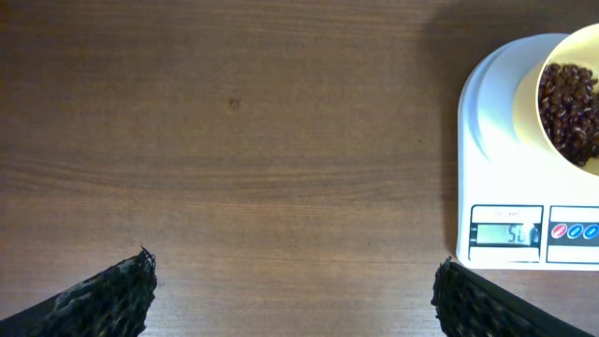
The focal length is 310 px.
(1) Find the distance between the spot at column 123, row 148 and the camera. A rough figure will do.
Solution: 31 centimeters
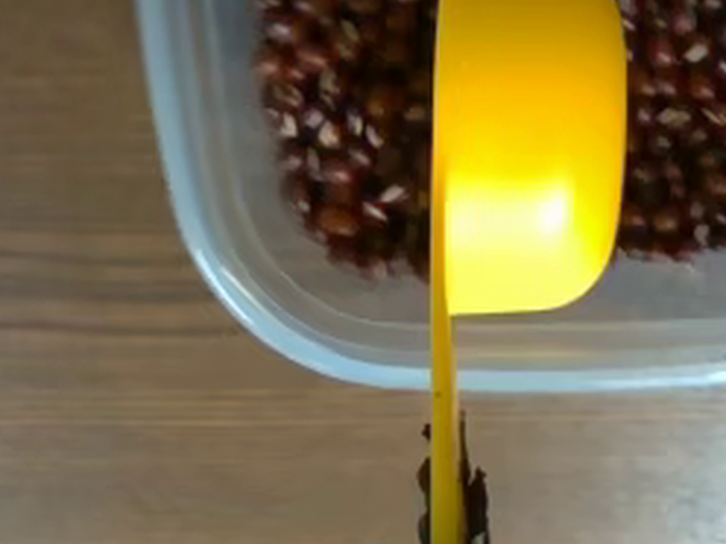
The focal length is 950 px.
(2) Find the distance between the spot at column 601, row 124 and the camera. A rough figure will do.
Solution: 14 centimeters
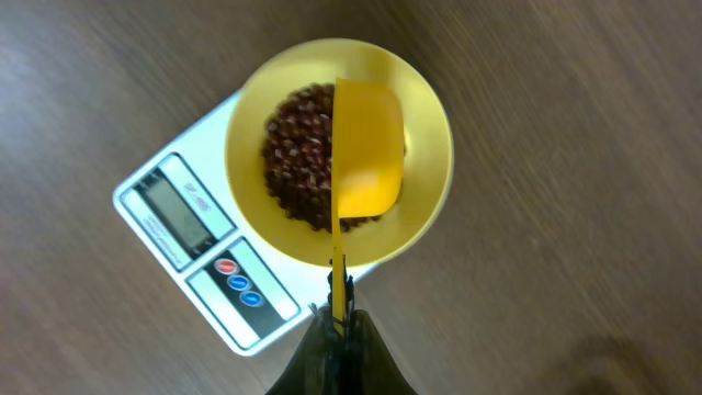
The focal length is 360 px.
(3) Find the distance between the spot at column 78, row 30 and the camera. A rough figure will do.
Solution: 26 centimeters
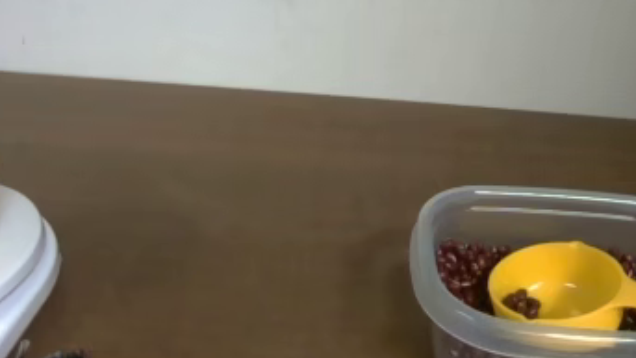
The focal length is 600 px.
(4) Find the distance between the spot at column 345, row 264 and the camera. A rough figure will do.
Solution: 39 centimeters
